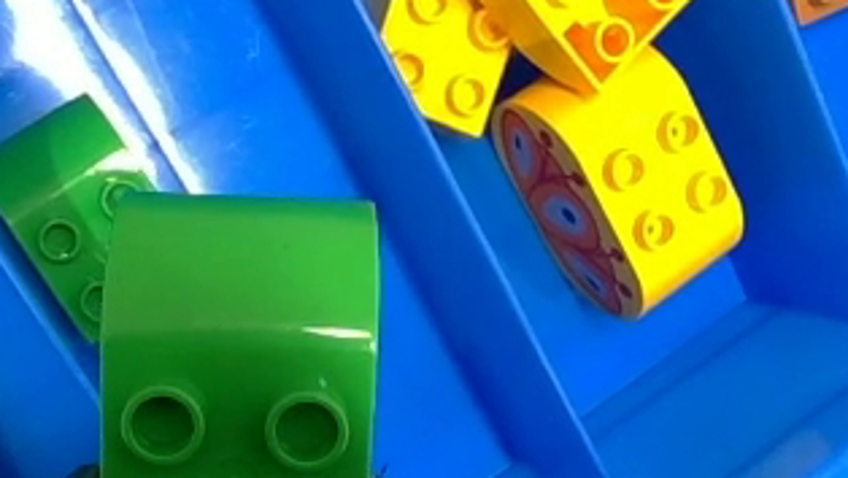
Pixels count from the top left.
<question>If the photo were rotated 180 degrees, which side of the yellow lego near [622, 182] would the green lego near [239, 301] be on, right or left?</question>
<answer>right</answer>
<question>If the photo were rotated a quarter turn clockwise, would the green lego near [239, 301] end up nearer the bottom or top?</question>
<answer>top</answer>
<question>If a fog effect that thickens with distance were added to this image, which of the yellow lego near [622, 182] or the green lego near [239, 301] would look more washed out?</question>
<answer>the yellow lego</answer>
